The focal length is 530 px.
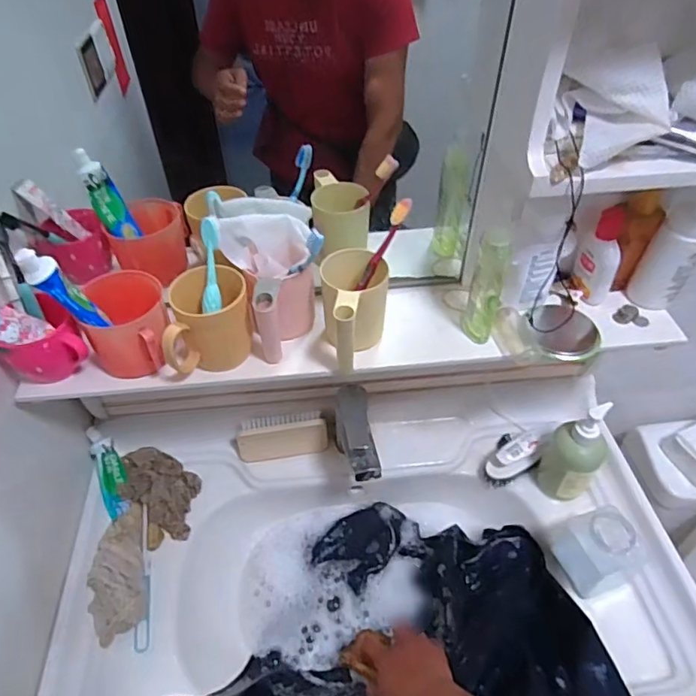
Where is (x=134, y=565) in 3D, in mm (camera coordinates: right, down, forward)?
(-287, 293, 701)

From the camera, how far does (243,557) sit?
0.85 meters

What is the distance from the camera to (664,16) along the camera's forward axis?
19.83 inches

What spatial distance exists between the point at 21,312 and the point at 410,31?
898 mm

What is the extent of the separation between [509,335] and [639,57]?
0.30m

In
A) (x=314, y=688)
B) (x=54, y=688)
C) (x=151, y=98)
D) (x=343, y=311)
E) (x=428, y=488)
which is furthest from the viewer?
(x=151, y=98)

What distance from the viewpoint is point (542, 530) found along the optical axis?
2.589ft

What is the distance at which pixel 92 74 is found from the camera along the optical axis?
92.5 centimetres

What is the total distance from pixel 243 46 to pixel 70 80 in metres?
0.46

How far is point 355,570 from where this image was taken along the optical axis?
83.3 cm

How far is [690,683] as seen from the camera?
2.124 feet

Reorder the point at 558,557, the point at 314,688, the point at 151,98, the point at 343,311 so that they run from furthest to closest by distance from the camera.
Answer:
the point at 151,98
the point at 558,557
the point at 314,688
the point at 343,311

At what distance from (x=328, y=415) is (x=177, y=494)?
26.2 cm

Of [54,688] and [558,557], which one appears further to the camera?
[558,557]

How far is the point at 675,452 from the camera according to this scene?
0.94m

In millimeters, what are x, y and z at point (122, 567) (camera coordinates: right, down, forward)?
(-295, 286, 681)

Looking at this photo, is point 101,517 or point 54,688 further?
point 101,517

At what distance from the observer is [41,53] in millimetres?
781

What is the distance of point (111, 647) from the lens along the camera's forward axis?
26.11 inches

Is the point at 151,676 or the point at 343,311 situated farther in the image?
the point at 151,676

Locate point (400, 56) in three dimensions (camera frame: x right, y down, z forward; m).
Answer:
(0.103, -0.579, 1.037)

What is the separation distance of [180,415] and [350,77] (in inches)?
29.83

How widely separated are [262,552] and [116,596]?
0.24 m
